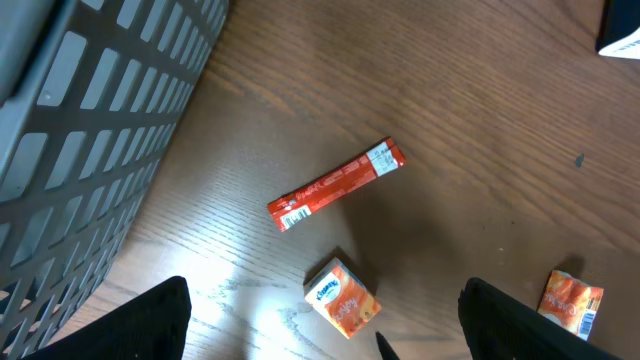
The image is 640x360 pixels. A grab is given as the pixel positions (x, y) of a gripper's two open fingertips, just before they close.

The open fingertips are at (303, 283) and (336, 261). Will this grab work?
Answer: No

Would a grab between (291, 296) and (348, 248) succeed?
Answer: Yes

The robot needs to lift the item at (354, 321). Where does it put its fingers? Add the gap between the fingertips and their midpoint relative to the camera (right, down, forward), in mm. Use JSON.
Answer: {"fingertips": [[317, 315], [365, 271]], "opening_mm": 76, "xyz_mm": [22, 132, 377]}

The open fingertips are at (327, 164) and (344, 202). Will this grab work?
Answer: Yes

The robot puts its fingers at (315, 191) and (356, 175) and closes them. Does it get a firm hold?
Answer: No

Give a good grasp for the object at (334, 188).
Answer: [[325, 164], [346, 202]]

